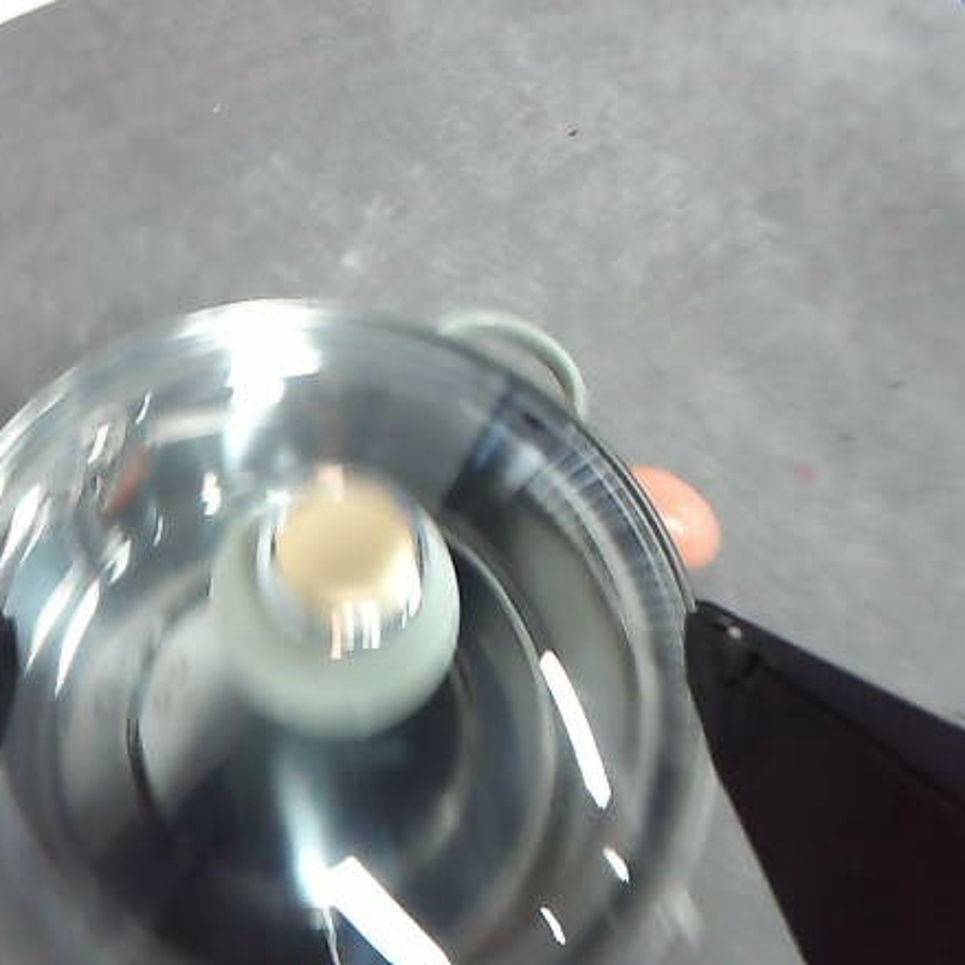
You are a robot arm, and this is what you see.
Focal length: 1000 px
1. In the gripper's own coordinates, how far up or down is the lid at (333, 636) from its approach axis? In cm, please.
6.7 down
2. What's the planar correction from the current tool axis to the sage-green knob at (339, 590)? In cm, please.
0.3 to the left; 5.5 down
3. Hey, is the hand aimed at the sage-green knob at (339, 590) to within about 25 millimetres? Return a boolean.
False
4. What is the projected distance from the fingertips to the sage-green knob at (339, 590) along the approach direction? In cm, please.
11.2
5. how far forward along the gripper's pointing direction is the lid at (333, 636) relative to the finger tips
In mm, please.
109
